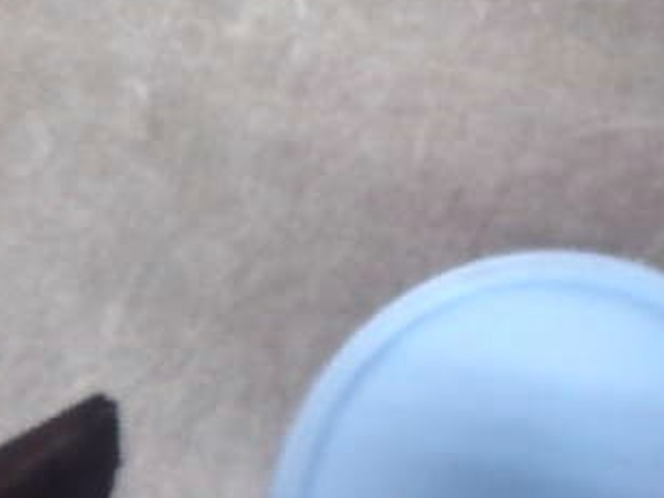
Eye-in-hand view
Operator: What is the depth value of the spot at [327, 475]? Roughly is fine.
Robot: 10 centimeters.
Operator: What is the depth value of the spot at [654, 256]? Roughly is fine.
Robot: 20 centimeters.
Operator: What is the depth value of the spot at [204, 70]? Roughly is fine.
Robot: 25 centimeters.
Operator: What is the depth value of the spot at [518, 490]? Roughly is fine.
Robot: 9 centimeters.
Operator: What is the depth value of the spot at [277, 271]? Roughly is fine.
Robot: 23 centimeters.
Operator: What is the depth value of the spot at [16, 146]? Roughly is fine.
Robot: 26 centimeters.
